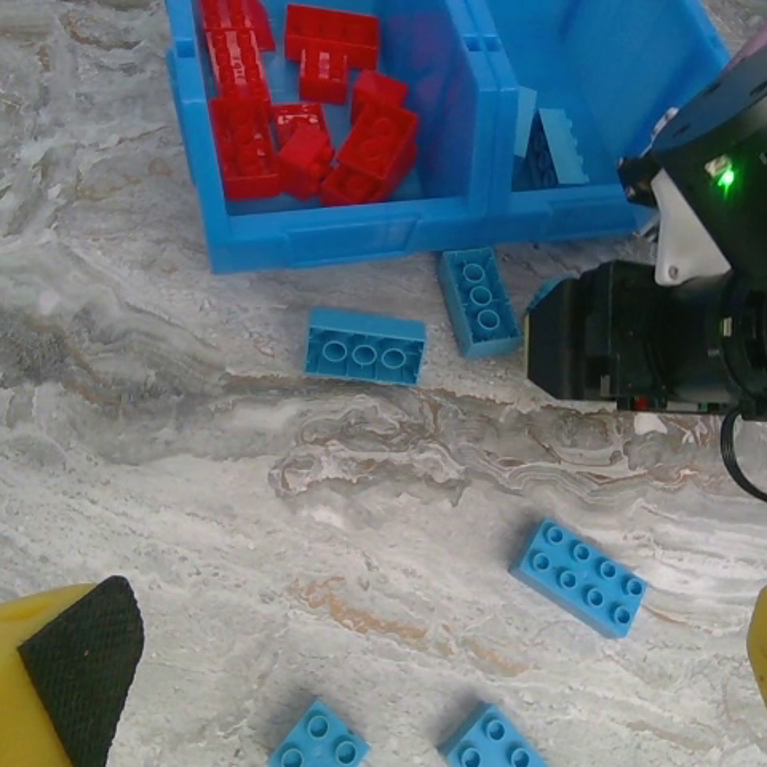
Input: In a horizontally flipped copy of this image, which side of the light blue brick at pixel <483, 320> would the light blue lego at pixel <320, 742> be on, left or right?
Options: left | right
Output: right
Input: If someone viewed this photo upside down, would the light blue lego at pixel <320, 742> look higher than the light blue brick at pixel <483, 320> to them?
Options: yes | no
Output: yes
